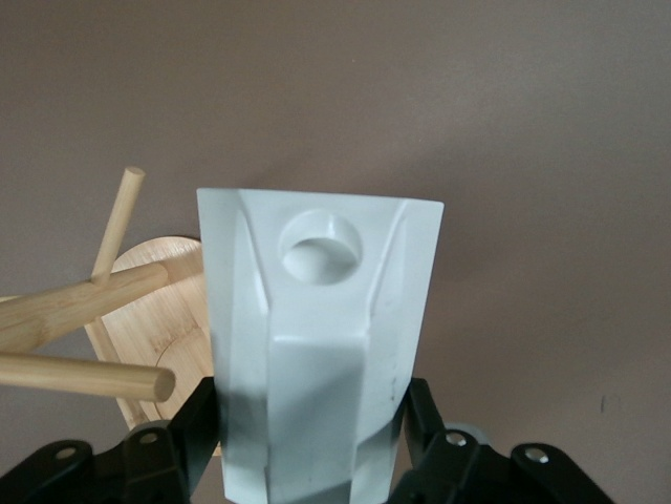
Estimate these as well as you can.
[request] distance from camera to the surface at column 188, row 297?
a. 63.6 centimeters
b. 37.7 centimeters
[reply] b
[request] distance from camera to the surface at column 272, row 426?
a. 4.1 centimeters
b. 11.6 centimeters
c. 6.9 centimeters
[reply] b
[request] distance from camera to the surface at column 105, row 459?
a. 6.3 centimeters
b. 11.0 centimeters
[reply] b
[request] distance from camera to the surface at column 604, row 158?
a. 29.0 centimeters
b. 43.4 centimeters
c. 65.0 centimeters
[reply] b
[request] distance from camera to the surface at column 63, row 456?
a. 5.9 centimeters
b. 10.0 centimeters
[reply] b
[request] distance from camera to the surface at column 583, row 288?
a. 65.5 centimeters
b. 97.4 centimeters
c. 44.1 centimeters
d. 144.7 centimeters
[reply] c
